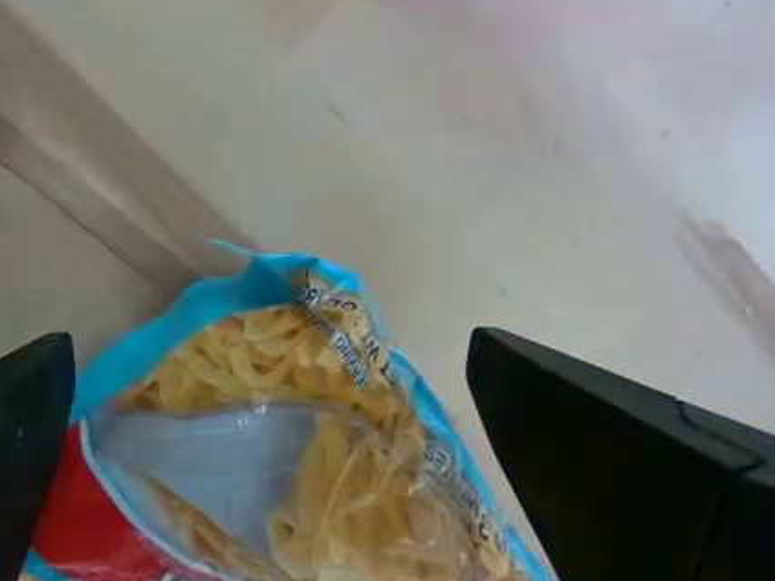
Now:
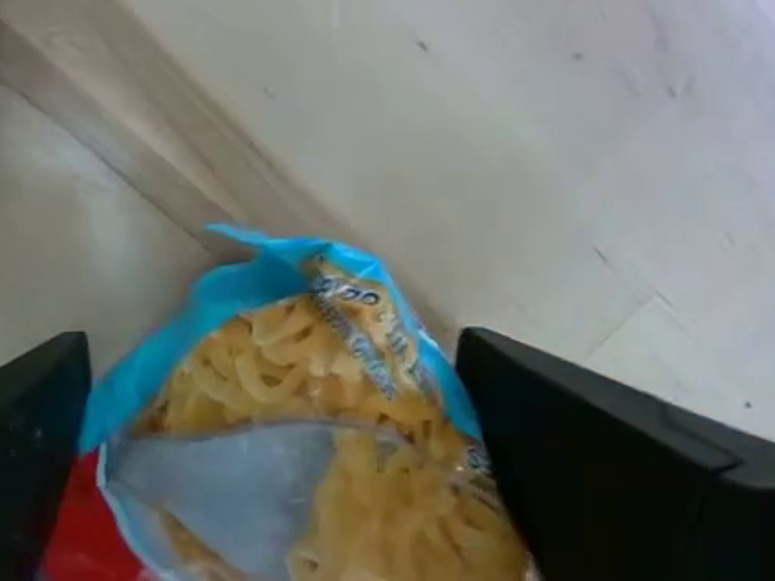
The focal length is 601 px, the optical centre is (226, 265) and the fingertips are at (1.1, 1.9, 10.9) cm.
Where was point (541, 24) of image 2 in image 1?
[433, 97]
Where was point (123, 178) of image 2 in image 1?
[81, 226]
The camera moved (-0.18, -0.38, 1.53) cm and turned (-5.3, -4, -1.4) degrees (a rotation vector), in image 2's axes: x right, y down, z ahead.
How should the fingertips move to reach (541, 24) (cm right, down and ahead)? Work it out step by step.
Match in image 1: (433, 97)
Lens distortion: small
With the camera's turn undone = (433, 97) rotated by (5.3, 4, 1.4) degrees = (494, 36)
Disparity in x = 494 − 541 = -47 px
Pixels from centre = 494 − 226 = 268 px
Depth = (focal length × move right − pixels from centre × move ahead) / disparity = (601 × (-0.18) − 268 × 1.53) / (-47) = (-108.18 − 410.04) / (-47) = -518.22 / (-47) = 11.0 cm
Right of the camera = (x − centre x) × depth / focal length = (541 − 226) × 11.0 / 601 = 5.8 cm
Down from the camera = (y − centre y) × depth / focal length = (24 − 265) × 11.0 / 601 = -4.4 cm
Offset = (right, down, depth) − fingertips = (5.8, -4.4, 11.0) − (1.1, 1.9, 10.9) = (4.7, -6.3, 0.1) cm
Would the fingertips close on that exact spot? no
